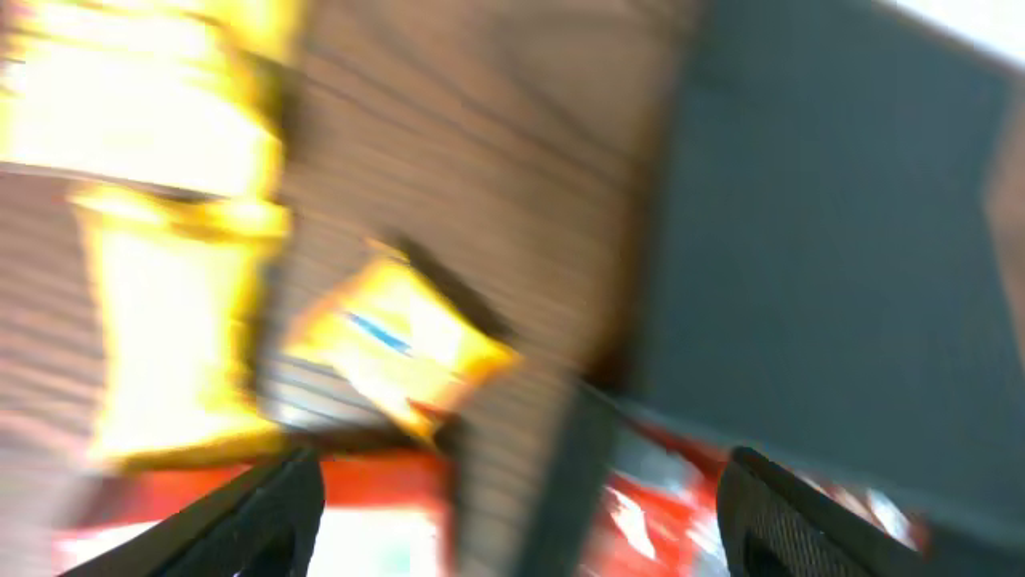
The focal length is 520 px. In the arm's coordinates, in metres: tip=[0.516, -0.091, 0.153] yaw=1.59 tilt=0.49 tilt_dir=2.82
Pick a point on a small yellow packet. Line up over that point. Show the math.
Small yellow packet: at (381, 329)
Where the gripper would land: (459, 366)
Error right in the image ≈ -0.034 m
Error up in the image ≈ 0.017 m
Image right, in the arm's axes = (cos(yaw), sin(yaw)) = (cos(1.59), sin(1.59)) = (-0.019, 1.000)
Image up, in the arm's axes = (-sin(yaw), cos(yaw)) = (-1.000, -0.019)
Move = error right × image right + error up × image up = -0.034 × (-0.019, 1.000) + 0.017 × (-1.000, -0.019) = (-0.016, -0.034) m
New position = tip + move = (0.516, -0.091) + (-0.016, -0.034) = (0.500, -0.125) m
Length of the move = √((-0.016)² + (-0.034)²) = 0.038 m
Lined up already (within 0.02 m)? 0.038 ≥ 0.02, so no
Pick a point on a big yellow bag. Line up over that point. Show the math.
Big yellow bag: at (180, 254)
Where the gripper would land: (459, 366)
Error right in the image ≈ -0.111 m
Error up in the image ≈ 0.046 m
Image right, in the arm's axes = (cos(yaw), sin(yaw)) = (cos(1.59), sin(1.59)) = (-0.019, 1.000)
Image up, in the arm's axes = (-sin(yaw), cos(yaw)) = (-1.000, -0.019)
Move = error right × image right + error up × image up = -0.111 × (-0.019, 1.000) + 0.046 × (-1.000, -0.019) = (-0.044, -0.112) m
New position = tip + move = (0.516, -0.091) + (-0.044, -0.112) = (0.472, -0.203) m
Length of the move = √((-0.044)² + (-0.112)²) = 0.120 m
Lined up already (within 0.02 m)? 0.120 ≥ 0.02, so no
